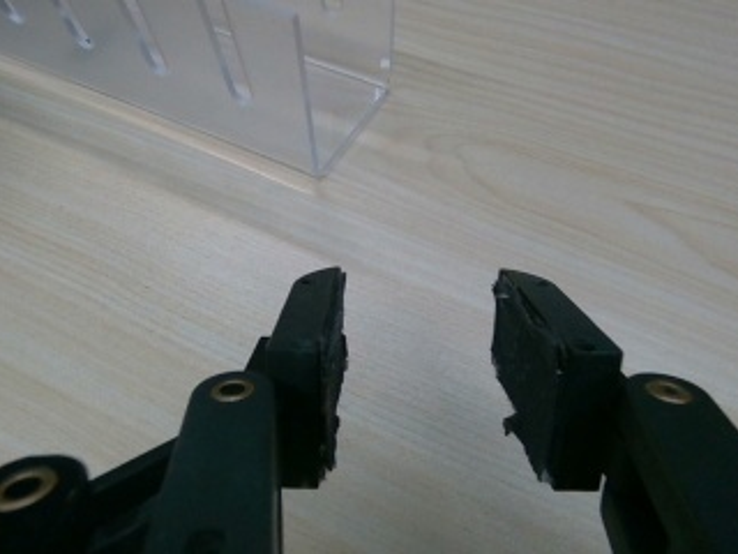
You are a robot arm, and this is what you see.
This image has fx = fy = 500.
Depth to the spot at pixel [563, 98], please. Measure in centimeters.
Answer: 23.5 cm
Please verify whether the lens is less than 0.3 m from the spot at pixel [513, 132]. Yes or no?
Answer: yes
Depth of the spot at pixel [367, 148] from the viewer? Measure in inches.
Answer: 8.5 in
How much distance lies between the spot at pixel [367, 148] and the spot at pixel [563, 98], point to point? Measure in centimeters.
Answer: 9.9 cm
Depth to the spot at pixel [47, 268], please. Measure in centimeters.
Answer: 18.4 cm
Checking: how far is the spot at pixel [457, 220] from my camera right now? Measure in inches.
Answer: 7.7 in
